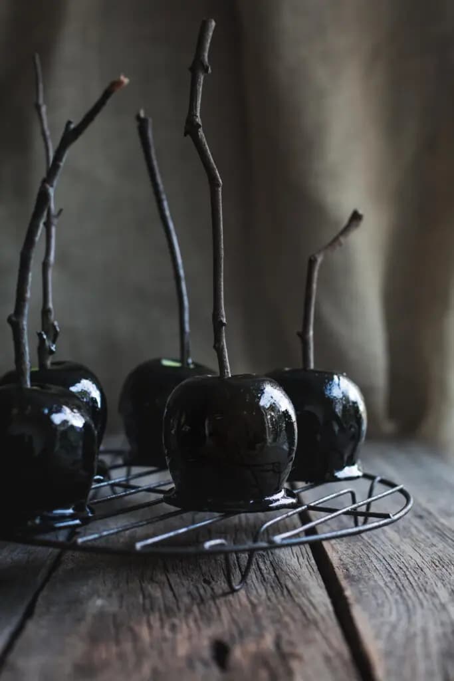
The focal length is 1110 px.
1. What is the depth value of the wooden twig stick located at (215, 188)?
It's about 62.6 cm away.
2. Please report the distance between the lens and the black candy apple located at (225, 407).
It's about 60.7 cm away.
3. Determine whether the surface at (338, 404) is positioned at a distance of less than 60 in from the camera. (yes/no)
yes
